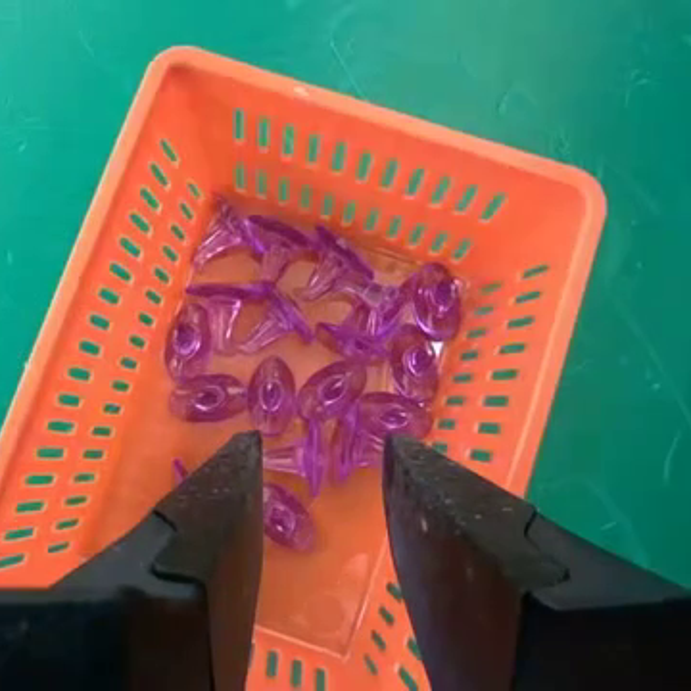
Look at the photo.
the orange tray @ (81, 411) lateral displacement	left: 59 mm
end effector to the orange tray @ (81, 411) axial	51 mm
